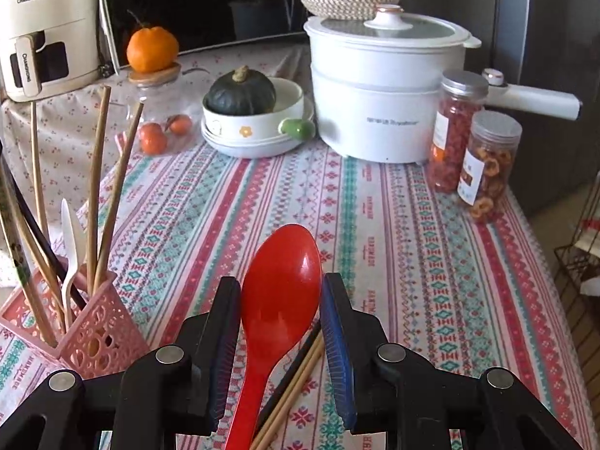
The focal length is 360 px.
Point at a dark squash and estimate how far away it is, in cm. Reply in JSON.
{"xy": [241, 89], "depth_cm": 48.8}
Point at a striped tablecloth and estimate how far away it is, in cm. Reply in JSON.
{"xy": [401, 249], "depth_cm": 36.0}
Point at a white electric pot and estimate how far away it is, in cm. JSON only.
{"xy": [376, 94], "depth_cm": 41.6}
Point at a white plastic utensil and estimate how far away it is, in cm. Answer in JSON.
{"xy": [72, 244], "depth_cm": 21.0}
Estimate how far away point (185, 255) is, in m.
0.37
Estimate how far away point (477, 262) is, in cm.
33.0
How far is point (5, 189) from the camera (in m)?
0.18
